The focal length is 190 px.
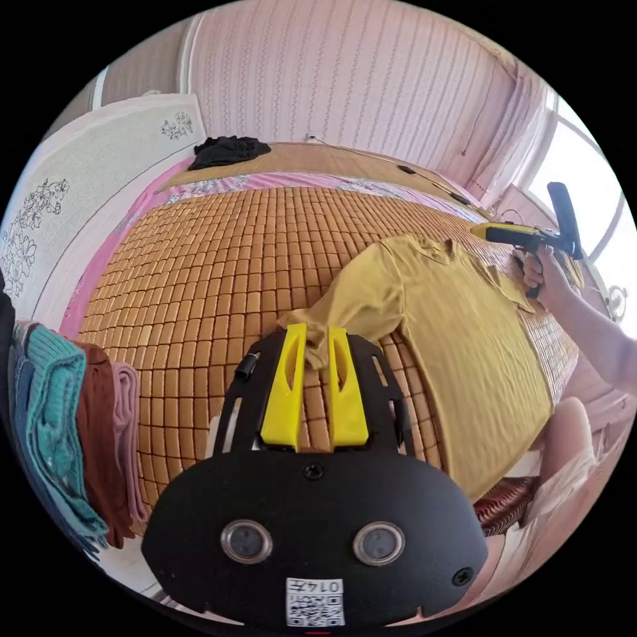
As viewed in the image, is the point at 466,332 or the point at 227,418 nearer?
the point at 227,418

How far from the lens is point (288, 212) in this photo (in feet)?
1.344

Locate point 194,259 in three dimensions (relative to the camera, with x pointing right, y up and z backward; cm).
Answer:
(-24.8, 12.9, -30.3)

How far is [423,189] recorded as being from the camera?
0.733 meters

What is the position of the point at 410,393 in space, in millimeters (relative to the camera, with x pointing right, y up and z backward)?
(122, -93, -228)

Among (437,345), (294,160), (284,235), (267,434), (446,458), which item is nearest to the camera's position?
(267,434)

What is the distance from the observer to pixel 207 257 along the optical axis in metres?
0.306

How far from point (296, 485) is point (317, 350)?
0.202 metres

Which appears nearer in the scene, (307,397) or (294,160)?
(307,397)

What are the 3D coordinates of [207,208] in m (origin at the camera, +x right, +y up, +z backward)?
(-0.313, 0.323, -0.399)

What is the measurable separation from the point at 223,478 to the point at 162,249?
0.475m

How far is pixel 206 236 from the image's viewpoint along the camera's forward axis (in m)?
0.337

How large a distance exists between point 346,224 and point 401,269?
174mm

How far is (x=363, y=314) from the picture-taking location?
277 millimetres

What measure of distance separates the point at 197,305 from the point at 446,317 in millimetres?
434

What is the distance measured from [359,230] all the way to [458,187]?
160.5 centimetres

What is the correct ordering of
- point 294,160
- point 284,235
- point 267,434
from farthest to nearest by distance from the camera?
point 294,160 > point 284,235 > point 267,434

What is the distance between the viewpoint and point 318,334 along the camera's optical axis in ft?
0.830

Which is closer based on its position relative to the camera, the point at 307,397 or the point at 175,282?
the point at 307,397

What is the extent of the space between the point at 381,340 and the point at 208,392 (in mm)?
244

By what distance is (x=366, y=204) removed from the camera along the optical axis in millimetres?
496

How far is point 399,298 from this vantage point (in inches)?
11.97

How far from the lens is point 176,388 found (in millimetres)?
191
